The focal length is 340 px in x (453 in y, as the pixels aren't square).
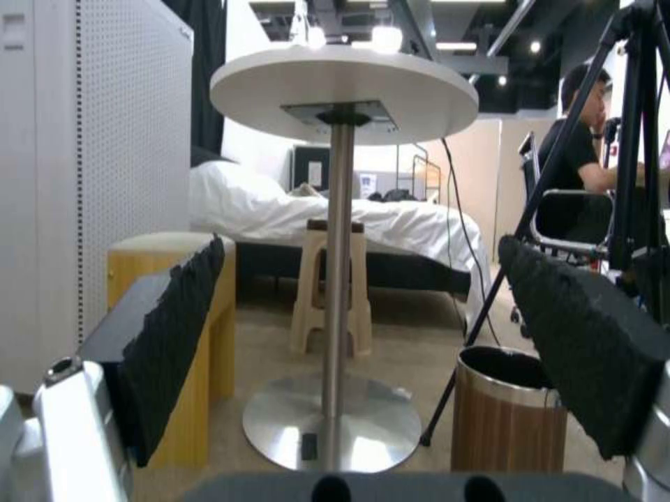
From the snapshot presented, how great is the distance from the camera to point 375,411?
118.3cm

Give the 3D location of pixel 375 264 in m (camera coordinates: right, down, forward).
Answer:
(0.263, 0.071, 2.268)

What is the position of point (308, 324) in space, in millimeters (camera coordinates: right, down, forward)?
(-142, 279, 1700)

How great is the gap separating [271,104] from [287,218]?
122.7 cm

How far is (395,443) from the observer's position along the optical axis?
101.5cm

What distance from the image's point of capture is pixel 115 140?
42.59 inches

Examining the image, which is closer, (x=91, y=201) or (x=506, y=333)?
(x=91, y=201)

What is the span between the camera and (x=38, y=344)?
100.5 centimetres

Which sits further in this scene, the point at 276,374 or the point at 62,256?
the point at 276,374

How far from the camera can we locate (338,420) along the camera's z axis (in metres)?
1.105

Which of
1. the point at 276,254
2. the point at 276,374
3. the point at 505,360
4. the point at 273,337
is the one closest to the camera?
the point at 505,360

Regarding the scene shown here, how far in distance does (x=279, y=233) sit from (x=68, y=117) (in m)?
1.319

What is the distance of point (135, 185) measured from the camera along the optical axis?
3.851 ft

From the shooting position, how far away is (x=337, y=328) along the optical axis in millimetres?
1130

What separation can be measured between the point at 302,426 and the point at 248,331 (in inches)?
34.74

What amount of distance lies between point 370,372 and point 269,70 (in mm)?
1050

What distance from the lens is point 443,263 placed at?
2149 millimetres

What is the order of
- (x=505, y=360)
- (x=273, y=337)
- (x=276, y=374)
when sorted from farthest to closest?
(x=273, y=337)
(x=276, y=374)
(x=505, y=360)

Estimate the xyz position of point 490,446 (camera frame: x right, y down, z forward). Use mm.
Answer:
(353, 336, 768)

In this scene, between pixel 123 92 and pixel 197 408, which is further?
pixel 123 92

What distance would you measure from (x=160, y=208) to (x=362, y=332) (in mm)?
1007

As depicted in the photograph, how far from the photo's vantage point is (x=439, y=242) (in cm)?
216.3

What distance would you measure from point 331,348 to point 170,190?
81.7 centimetres
